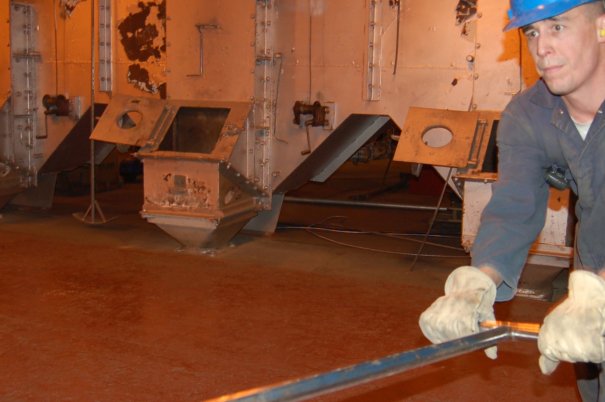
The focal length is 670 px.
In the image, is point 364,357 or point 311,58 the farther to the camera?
point 311,58

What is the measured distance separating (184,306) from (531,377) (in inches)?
71.2

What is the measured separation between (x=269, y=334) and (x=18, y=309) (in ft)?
4.47

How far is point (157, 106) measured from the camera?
506 centimetres

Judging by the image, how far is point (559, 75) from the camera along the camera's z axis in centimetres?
163

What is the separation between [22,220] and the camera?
5789 mm

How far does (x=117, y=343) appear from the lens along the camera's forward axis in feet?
10.1

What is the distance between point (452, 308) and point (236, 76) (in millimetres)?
3617

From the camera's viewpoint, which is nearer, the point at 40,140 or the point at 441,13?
the point at 441,13

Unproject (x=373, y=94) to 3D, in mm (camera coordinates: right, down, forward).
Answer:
(515, -766, 4846)

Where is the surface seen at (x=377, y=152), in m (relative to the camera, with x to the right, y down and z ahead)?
(0.95, -0.61, 8.48)

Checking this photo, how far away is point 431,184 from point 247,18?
389 cm

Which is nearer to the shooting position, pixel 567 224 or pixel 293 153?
pixel 567 224

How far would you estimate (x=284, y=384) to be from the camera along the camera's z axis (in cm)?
101

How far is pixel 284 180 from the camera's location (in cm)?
516

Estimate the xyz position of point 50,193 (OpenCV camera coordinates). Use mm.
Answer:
(-2376, -68, 6327)

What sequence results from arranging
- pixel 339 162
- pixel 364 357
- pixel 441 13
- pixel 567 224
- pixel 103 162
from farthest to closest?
pixel 103 162
pixel 339 162
pixel 441 13
pixel 567 224
pixel 364 357

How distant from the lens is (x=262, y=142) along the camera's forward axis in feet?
16.6

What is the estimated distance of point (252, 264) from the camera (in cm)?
448

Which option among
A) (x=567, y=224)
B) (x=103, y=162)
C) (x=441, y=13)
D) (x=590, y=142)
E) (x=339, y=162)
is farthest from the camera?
(x=103, y=162)

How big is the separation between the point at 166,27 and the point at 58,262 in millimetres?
1902

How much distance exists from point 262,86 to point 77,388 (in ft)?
9.45

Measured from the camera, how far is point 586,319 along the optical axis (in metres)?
1.26
